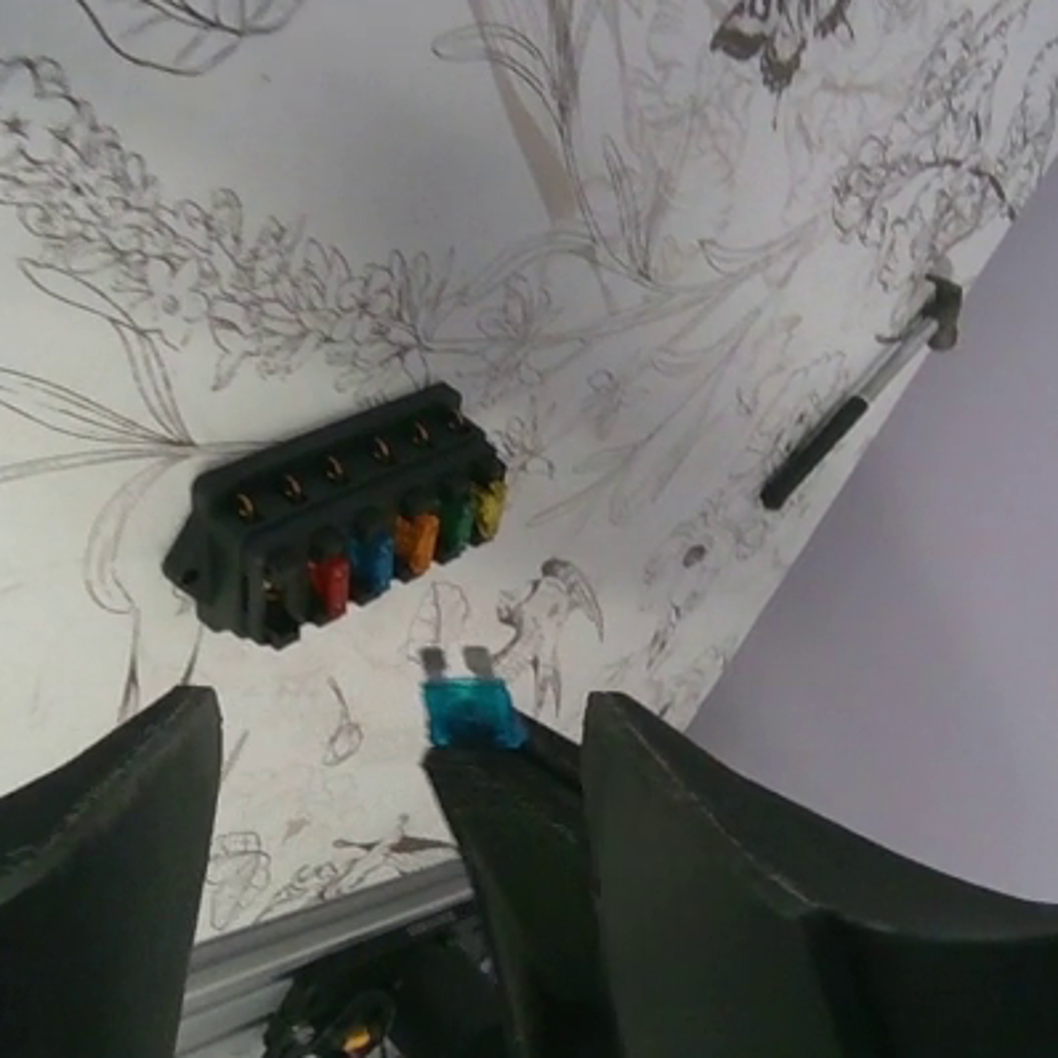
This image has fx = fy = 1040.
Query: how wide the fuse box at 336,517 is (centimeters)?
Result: around 5.2 centimeters
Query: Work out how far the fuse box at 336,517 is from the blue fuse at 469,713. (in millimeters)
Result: around 106 millimeters
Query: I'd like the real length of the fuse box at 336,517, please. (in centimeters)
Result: around 10.3 centimeters
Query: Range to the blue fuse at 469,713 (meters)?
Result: around 0.191 meters
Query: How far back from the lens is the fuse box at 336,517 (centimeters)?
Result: around 28.3 centimeters
